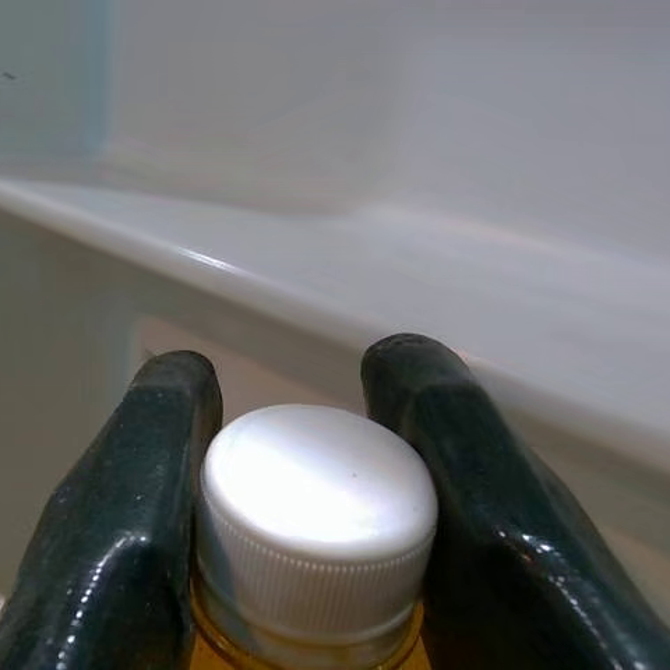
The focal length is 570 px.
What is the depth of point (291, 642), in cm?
6.1
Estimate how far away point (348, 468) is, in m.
0.07
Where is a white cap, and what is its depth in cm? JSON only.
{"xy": [317, 503], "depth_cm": 6.1}
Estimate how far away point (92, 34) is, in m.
0.22
